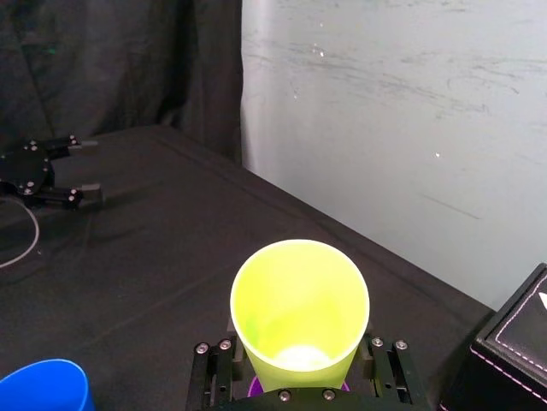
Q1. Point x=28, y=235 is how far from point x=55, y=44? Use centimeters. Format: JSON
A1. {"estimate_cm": 45.9}

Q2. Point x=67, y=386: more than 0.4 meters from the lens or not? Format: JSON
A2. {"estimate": false}

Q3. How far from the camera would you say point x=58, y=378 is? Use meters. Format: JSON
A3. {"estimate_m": 0.227}

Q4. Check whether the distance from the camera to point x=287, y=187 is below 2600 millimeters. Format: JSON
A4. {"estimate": true}

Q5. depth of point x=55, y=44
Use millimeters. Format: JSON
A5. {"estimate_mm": 697}

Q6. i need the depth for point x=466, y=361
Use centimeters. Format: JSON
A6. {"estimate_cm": 23.4}

